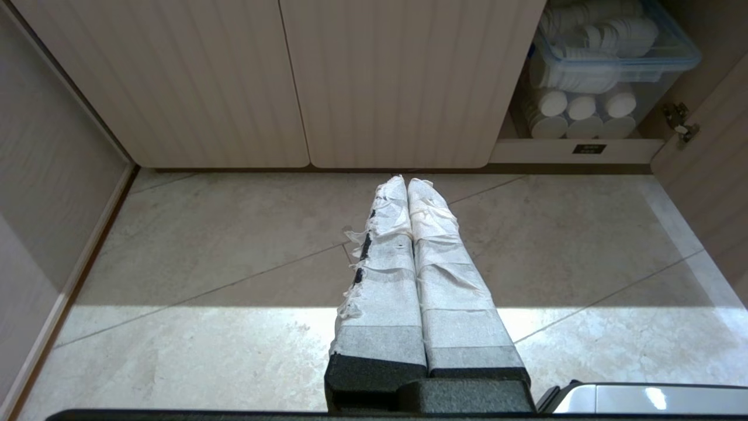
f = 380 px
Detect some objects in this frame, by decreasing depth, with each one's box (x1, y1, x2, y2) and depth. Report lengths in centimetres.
clear plastic storage container: [518, 0, 701, 137]; 85.5 cm
beige cabinet: [491, 0, 748, 304]; 78.3 cm
beige cabinet: [0, 4, 132, 419]; 77.5 cm
beige cabinet: [281, 0, 545, 168]; 73.6 cm
beige cabinet: [13, 0, 309, 168]; 73.5 cm

